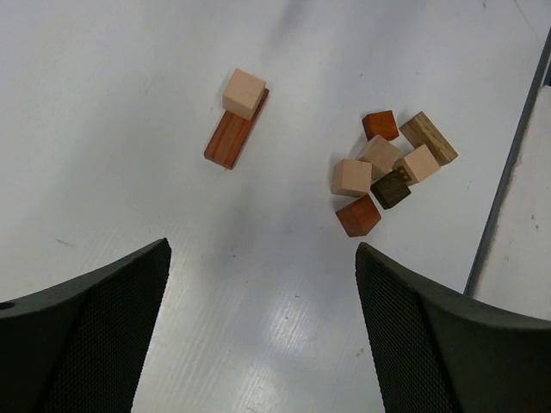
**Question:** With a barrier placed midway between the light tan cube at pixel 244,92 and the reddish block at pixel 358,217, which side of it in the image, right or left, would the arm reach to grab the light tan cube at pixel 244,92?
**Answer:** left

**Question:** To crop this photo so the reddish block at pixel 358,217 stays in but the light tan cube at pixel 244,92 is cut off, which side should I trim from, left or right?
**Answer:** left

